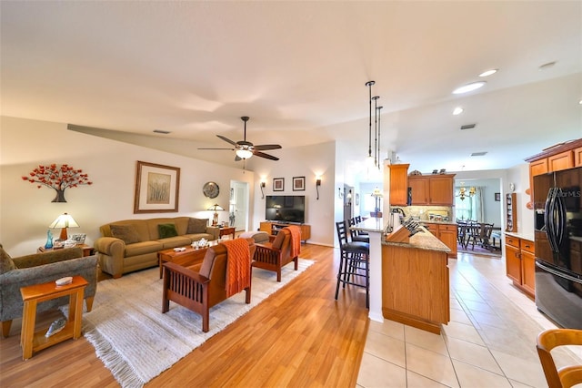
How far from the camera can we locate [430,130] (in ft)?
15.2

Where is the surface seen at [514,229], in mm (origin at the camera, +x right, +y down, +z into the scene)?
(6541, 1052, 5637)

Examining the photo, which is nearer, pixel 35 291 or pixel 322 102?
pixel 35 291

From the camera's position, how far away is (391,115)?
4.08 meters

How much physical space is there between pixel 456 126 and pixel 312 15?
4.51 metres

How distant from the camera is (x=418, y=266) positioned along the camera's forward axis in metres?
2.14

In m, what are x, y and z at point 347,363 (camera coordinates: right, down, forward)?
(0.49, 1.46, 1.66)

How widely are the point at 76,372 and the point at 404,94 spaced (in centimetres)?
486

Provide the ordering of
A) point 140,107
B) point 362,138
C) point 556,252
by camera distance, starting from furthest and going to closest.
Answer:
point 362,138 > point 140,107 > point 556,252

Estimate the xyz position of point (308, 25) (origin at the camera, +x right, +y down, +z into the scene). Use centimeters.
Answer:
(15, -145, 166)

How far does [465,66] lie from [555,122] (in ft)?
11.9

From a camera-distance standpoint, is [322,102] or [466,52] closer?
[466,52]

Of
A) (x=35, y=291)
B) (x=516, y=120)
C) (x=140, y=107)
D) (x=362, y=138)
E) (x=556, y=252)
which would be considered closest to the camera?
(x=35, y=291)

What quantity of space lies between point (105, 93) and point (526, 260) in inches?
251

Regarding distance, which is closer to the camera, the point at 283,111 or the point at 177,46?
the point at 177,46

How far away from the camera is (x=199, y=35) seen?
1707mm

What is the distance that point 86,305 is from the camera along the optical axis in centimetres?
231

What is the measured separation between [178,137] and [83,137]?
195 cm

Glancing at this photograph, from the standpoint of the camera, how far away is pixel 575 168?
200cm

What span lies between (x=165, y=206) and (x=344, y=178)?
5686mm

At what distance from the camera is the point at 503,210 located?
651 cm

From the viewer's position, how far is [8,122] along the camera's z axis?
10.1 ft

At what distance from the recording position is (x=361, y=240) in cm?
336
